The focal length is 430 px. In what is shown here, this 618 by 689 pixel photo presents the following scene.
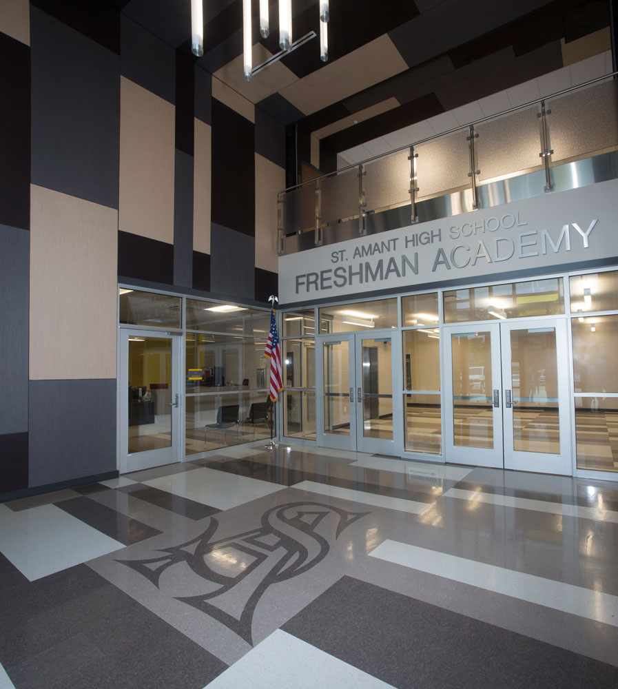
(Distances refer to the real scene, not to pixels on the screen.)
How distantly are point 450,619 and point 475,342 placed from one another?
4.69 m

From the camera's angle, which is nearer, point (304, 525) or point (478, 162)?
point (304, 525)

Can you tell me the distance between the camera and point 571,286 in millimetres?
5922

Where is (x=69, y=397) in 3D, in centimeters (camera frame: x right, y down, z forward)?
(-316, 70, 561)

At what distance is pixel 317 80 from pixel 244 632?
342 inches

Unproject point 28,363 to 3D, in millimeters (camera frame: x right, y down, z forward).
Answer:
(-3445, 233, 5227)

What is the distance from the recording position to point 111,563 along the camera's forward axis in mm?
3389

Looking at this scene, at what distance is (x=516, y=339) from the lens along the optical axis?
6.28 m

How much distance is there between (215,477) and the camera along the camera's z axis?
5961mm

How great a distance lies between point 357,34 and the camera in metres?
6.93

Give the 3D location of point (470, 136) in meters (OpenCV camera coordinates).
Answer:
(2.54, -3.26, 6.68)

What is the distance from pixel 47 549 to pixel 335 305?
5.92 metres

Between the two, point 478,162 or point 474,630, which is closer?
point 474,630

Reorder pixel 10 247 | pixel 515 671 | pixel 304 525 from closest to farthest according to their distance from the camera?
pixel 515 671 → pixel 304 525 → pixel 10 247

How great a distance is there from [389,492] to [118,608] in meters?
3.34

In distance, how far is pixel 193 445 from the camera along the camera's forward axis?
7.33 m

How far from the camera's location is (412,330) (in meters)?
7.23

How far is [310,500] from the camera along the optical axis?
491cm

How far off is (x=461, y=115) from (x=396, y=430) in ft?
23.2

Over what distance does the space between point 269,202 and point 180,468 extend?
5524mm

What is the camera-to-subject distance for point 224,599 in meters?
2.83

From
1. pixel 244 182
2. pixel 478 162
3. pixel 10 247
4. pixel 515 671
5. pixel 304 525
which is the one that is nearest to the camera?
pixel 515 671

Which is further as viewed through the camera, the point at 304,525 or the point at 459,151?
the point at 459,151
